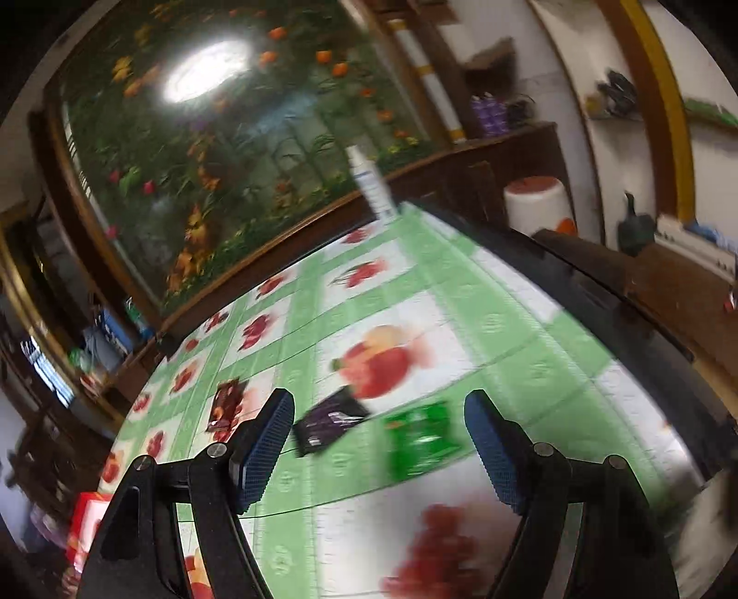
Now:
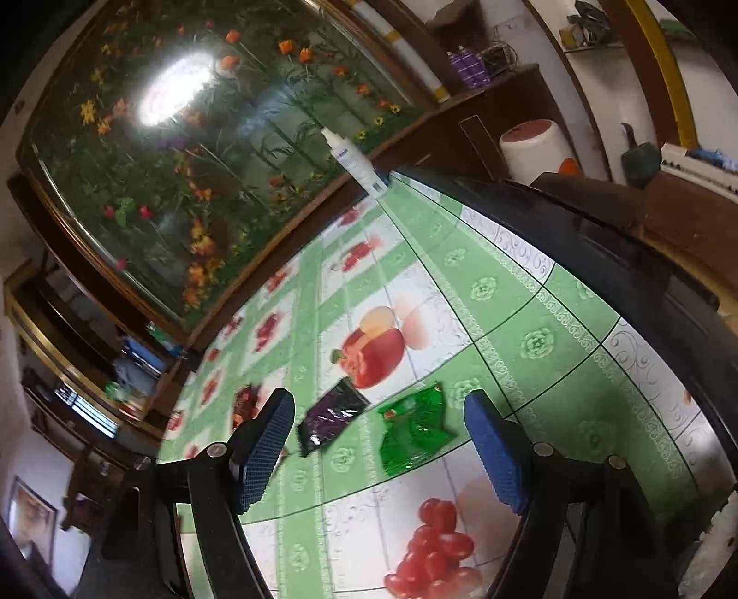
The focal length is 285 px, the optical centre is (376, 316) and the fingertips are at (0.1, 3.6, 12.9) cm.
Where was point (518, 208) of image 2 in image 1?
[529, 257]
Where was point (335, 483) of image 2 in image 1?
[330, 486]
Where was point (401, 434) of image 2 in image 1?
[404, 443]
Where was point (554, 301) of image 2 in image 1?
[554, 341]
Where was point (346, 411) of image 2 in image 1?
[347, 418]
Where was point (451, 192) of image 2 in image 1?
[468, 232]
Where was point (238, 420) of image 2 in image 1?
[217, 413]
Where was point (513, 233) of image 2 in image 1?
[522, 279]
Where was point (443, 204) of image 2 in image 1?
[455, 242]
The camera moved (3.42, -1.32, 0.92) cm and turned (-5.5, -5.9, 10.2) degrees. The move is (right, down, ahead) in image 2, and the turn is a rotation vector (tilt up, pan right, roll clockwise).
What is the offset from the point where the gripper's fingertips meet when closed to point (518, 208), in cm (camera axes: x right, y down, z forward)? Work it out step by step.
In image 1: (529, 257)
Lens distortion: large, but it mostly cancels out here
With the camera's turn undone = (529, 257) rotated by (5.5, 5.9, -10.2) degrees = (558, 191)
Parallax in x = 558 - 518 = 40 px
Pixels from centre = 558 - 376 = 182 px
Depth = (focal length · move right - pixels from centre · move ahead) / parallax = (285 · 3.42 - 182 · 0.92) / 40 = (974.7 - 167.44) / 40 = 807.26 / 40 = 20.2 cm
Right of the camera ≈ 11.8 cm
Down from the camera ≈ -8.9 cm
Offset = (right, down, depth) - fingertips = (11.8, -8.9, 20.2) - (0.1, 3.6, 12.9) = (11.7, -12.5, 7.3) cm
Would closing now pinch that exact spot? no
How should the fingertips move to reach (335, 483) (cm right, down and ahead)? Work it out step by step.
In image 1: (330, 486)
Lens distortion: large, but it mostly cancels out here
With the camera's turn undone = (330, 486) rotated by (5.5, 5.9, -10.2) degrees = (388, 453)
Parallax in x = 388 - 335 = 53 px
Pixels from centre = 388 - 376 = 12 px
Depth = (focal length · move right - pixels from centre · move ahead) / parallax = (285 · 3.42 - 12 · 0.92) / 53 = (974.7 - 11.04) / 53 = 963.66 / 53 = 18.2 cm
Right of the camera ≈ -3.0 cm
Down from the camera ≈ 12.3 cm
Offset = (right, down, depth) - fingertips = (-3.0, 12.3, 18.2) - (0.1, 3.6, 12.9) = (-3.1, 8.7, 5.3) cm
Would closing now pinch that exact spot? no
